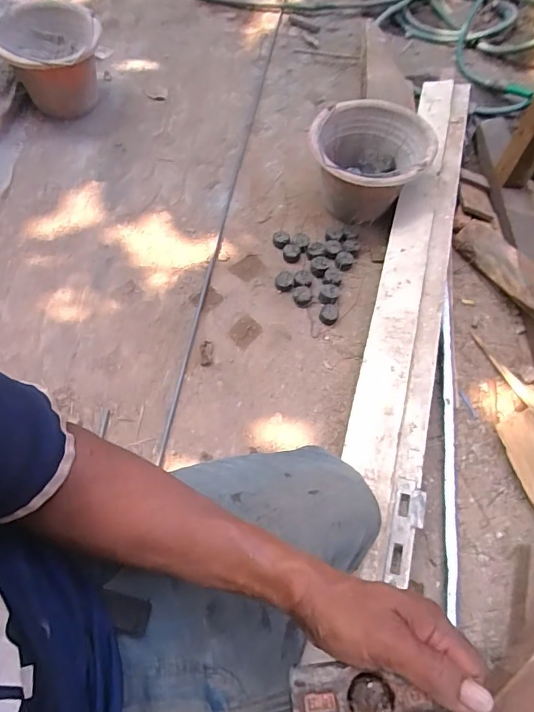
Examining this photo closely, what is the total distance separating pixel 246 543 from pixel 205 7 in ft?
5.190

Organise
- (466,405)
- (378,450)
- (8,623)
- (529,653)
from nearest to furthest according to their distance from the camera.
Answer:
(8,623) → (529,653) → (378,450) → (466,405)

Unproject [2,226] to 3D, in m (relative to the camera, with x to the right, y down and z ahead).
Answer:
(-0.558, -0.273, 0.953)

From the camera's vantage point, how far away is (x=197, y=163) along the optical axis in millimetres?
1046

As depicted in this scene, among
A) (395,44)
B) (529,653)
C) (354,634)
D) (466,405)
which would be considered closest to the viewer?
(354,634)

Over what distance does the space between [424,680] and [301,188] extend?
0.944 metres

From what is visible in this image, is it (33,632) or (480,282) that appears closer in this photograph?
(33,632)

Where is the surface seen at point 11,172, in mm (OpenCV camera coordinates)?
(-573, -412, 1013)

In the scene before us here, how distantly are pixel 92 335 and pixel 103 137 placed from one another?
56.4cm

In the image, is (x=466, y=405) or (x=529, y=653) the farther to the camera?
(x=466, y=405)

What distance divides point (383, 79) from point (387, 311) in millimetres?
636

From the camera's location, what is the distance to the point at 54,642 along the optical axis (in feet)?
0.997

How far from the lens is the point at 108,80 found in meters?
1.181

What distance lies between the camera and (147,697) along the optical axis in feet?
1.141

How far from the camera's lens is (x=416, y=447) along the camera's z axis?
678 millimetres

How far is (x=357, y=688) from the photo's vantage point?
27.9cm

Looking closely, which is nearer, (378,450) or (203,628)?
(203,628)

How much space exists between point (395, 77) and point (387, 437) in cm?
87.5

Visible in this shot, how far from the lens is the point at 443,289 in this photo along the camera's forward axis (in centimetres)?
82.8

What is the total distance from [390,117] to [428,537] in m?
0.797

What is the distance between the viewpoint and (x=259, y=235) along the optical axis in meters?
0.953

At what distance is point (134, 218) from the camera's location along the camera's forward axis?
95.7 cm

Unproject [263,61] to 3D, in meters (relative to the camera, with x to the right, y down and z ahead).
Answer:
(-0.010, -0.811, 1.245)
